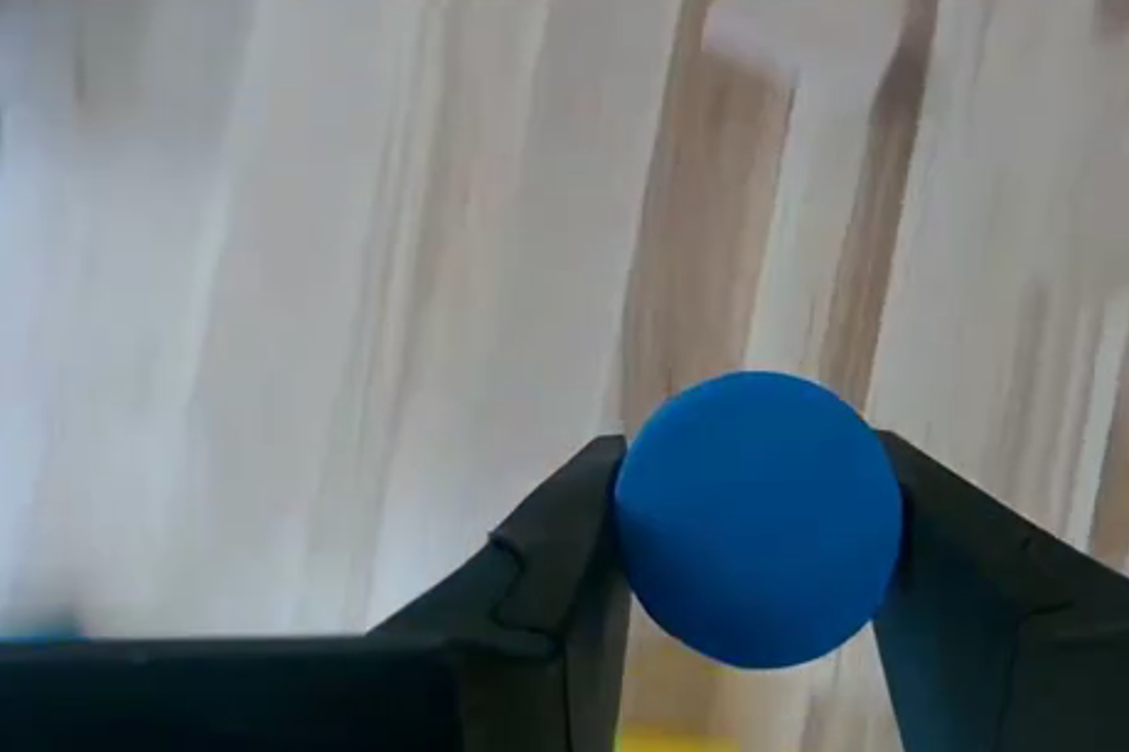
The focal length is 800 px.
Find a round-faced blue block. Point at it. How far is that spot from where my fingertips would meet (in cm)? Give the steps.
Where the fingertips would meet: pixel (741, 478), depth ≈ 11.0 cm
Round-faced blue block: pixel (756, 495), depth ≈ 8.4 cm
Forward = object depth − fingertip depth = 8.4 − 11.0 = -2.6 cm
Right of the fingertips ≈ -0.1 cm
Down from the fingertips ≈ -0.3 cm
Total distance = √(forward² + right² + down²) = √((-2.6)² + (-0.1)² + (-0.3)²) = 2.6 cm
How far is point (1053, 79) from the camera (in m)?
0.280
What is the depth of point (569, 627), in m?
0.063
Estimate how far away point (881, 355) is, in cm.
27.7
